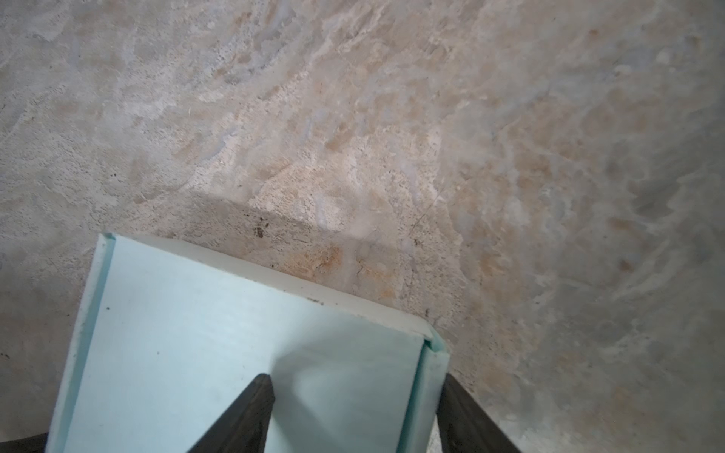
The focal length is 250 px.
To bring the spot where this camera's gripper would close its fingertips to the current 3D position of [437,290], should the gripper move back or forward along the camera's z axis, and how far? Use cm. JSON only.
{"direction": "forward", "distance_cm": 3.3}

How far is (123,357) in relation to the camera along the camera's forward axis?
0.11m

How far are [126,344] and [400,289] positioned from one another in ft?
0.42

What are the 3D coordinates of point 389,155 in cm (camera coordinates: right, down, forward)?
(2.2, -4.4, 13.6)

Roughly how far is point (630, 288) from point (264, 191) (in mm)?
184

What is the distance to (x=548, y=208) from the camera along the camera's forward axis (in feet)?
0.40

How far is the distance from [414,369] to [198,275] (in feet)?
0.30

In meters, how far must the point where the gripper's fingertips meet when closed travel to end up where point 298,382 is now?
0.02

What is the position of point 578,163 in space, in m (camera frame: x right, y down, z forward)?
(0.107, -0.035, 0.119)

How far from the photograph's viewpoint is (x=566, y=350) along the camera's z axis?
4.55 inches

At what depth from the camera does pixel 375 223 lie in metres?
0.14

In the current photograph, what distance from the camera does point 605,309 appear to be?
0.373 ft

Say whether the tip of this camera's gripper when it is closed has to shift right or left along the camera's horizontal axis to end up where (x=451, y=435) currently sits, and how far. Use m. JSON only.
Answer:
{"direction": "right", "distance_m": 0.033}

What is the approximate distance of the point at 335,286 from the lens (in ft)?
0.45

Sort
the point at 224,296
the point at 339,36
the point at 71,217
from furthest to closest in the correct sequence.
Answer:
1. the point at 71,217
2. the point at 339,36
3. the point at 224,296

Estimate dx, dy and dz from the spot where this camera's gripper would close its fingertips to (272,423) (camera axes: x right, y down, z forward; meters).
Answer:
(-0.028, 0.013, 0.002)

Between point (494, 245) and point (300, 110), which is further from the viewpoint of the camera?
point (300, 110)

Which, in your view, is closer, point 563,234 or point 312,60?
point 563,234

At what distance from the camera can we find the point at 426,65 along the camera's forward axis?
0.14 metres

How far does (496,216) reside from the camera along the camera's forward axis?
12.4 centimetres

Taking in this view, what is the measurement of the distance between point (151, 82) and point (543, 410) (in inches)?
11.21

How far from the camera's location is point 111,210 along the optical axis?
6.71 inches

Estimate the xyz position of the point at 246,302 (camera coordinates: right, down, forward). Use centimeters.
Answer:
(-4.1, 2.2, 10.2)

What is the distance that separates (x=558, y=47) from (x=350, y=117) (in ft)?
0.34

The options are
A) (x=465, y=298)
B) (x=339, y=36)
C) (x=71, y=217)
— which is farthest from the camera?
(x=71, y=217)

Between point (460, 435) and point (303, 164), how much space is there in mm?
132

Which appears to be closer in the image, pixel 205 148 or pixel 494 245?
pixel 494 245
